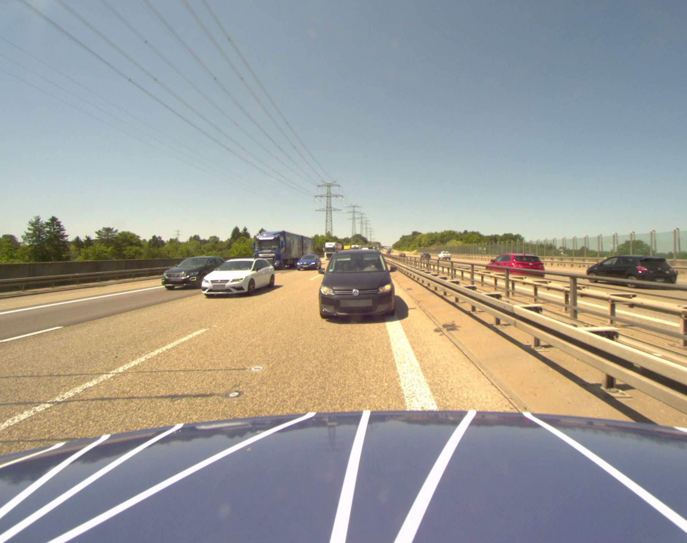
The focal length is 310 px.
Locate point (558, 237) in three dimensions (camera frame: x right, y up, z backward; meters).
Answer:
(27.79, 4.31, -37.94)

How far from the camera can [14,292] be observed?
16.0m

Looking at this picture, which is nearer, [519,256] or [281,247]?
[281,247]

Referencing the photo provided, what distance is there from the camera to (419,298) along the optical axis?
1027 cm

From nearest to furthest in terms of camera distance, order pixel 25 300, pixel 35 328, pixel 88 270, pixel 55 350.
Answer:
pixel 55 350 → pixel 35 328 → pixel 25 300 → pixel 88 270

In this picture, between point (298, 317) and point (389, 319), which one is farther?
point (298, 317)

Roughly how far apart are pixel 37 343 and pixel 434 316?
848 centimetres

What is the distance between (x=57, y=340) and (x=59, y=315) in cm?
393

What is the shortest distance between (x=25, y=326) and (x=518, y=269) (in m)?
17.4

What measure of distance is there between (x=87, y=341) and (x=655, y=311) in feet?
34.9

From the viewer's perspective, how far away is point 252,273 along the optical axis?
12.8 m

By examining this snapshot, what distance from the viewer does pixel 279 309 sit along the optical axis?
9.72 m

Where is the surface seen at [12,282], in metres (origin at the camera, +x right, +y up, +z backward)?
(-14.35, -0.43, -14.90)

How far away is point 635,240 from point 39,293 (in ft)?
137

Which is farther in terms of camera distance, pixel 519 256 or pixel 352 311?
pixel 519 256

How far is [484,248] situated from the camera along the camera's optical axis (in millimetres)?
63746

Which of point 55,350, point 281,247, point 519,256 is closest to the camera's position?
point 55,350

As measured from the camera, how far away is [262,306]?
1033 centimetres

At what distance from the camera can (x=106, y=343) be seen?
6772mm

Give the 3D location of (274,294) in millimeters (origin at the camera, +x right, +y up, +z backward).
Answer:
(-2807, -932, -13302)

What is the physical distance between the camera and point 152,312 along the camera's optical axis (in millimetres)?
10137

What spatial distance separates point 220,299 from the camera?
40.7 ft

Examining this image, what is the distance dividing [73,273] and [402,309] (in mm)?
19799
